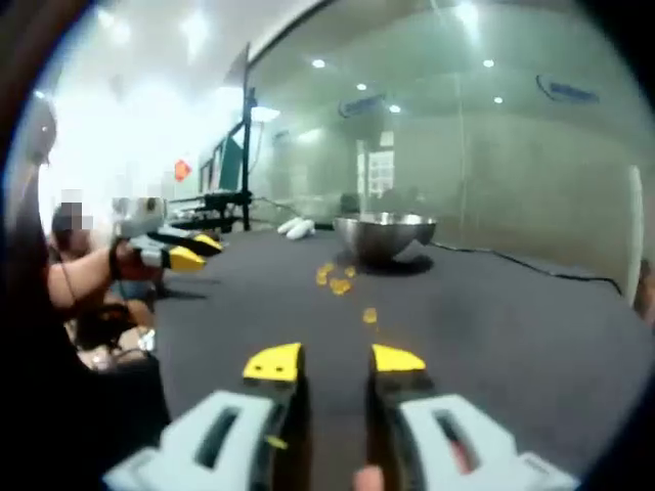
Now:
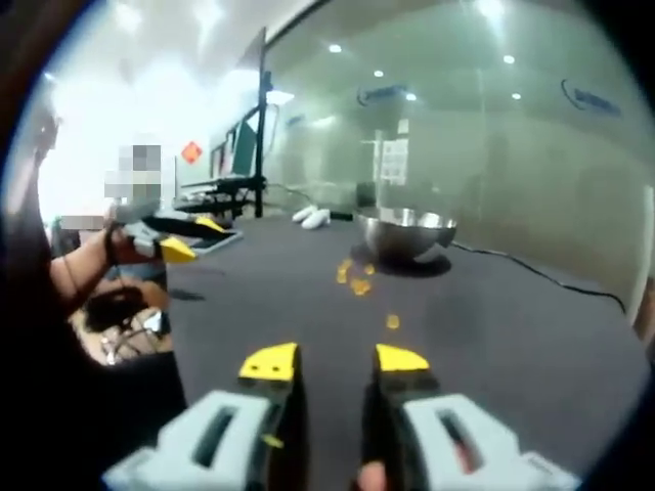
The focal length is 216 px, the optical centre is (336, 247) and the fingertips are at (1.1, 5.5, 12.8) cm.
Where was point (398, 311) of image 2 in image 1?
[379, 307]
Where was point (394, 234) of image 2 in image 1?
[373, 234]
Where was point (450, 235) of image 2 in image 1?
[429, 232]
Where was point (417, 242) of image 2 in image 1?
[395, 241]
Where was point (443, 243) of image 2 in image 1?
[422, 241]
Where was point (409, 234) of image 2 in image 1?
[388, 233]
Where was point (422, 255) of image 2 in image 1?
[401, 253]
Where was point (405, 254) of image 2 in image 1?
[385, 253]
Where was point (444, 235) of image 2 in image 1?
[423, 232]
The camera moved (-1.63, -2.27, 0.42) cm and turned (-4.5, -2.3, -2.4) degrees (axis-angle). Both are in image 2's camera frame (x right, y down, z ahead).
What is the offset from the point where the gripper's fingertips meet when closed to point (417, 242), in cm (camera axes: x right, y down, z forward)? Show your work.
Same point in image 1: (395, 241)
Lens distortion: small
Corrected for the turn = (395, 241) rotated by (4.5, 2.3, 2.4) degrees = (405, 226)
Parallax in y = 226 − 242 = -16 px
Pixels from centre = 226 − 247 = -21 px
Depth = (focal length × move down − pixels from centre × move ahead) / parallax = (216 × (-2.27) − (-21) × 0.42) / (-16) = (-490.32 − (-8.82)) / (-16) = -481.5 / (-16) = 30.1 cm
Right of the camera ≈ 11.8 cm
Down from the camera ≈ -0.7 cm
From the fingertips = (right, down, depth) − fingertips = (11.8, -0.7, 30.1) − (1.1, 5.5, 12.8) = (10.7, -6.2, 17.3) cm
Between the fingers? no
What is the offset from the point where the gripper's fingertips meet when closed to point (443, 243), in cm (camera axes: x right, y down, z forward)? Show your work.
Same point in image 1: (422, 241)
Lens distortion: small
Corrected for the turn = (422, 241) rotated by (4.5, 2.3, 2.4) degrees = (433, 228)
Parallax in y = 228 − 243 = -15 px
Pixels from centre = 228 − 247 = -19 px
Depth = (focal length × move down − pixels from centre × move ahead) / parallax = (216 × (-2.27) − (-19) × 0.42) / (-15) = (-490.32 − (-7.98)) / (-15) = -482.34 / (-15) = 32.2 cm
Right of the camera ≈ 17.6 cm
Down from the camera ≈ -0.6 cm
From the fingertips = (right, down, depth) − fingertips = (17.6, -0.6, 32.2) − (1.1, 5.5, 12.8) = (16.5, -6.1, 19.4) cm
Between the fingers? no
